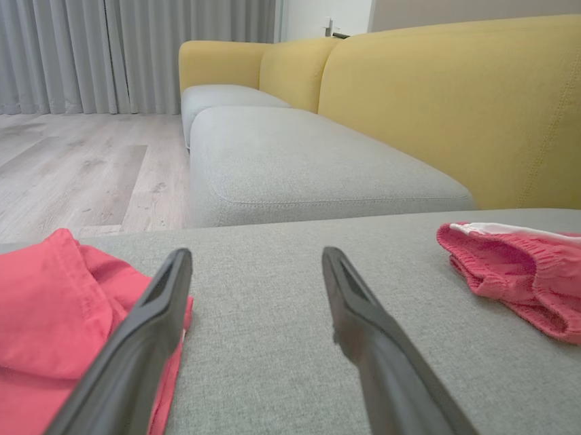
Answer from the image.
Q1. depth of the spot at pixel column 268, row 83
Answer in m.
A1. 2.43

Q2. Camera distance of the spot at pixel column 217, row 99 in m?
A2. 1.79

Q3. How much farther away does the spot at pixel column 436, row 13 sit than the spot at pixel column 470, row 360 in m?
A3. 1.13

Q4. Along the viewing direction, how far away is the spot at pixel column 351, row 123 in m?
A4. 1.33

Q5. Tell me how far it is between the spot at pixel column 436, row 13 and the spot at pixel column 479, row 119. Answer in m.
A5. 0.81

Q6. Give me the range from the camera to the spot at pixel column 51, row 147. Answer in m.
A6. 1.95

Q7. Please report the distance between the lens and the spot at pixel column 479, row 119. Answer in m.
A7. 0.79

